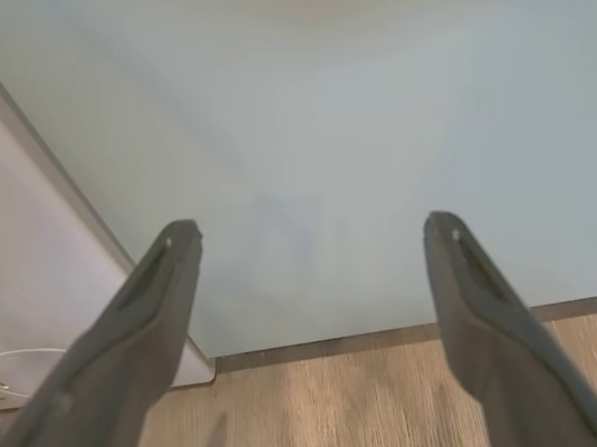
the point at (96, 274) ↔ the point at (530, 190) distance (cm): 24.9
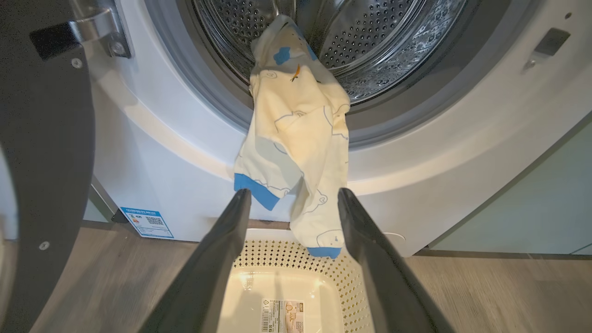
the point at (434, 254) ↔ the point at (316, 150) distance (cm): 50.7
